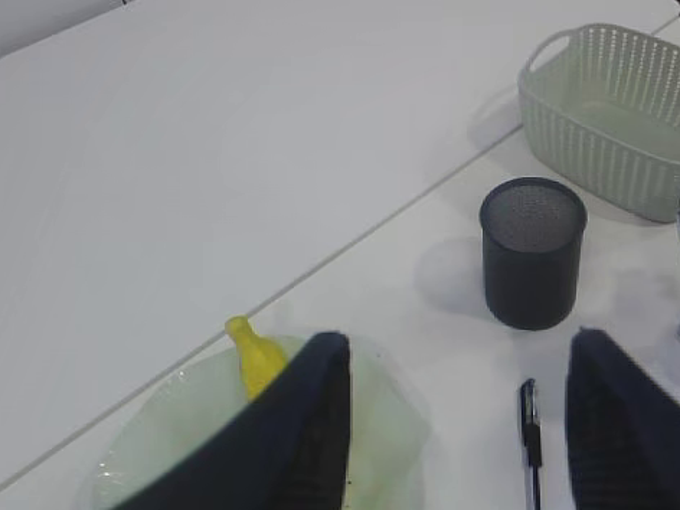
A gripper closing on the holder needs an opening of about 2.9 inches.
The longest visible dimension of the holder is 5.0 inches.
The camera is separated from the pen by 20.4 inches.
From the viewpoint of this photo, the basket is 29.8 inches away.
Looking through the camera, the plate is about 20.5 inches away.
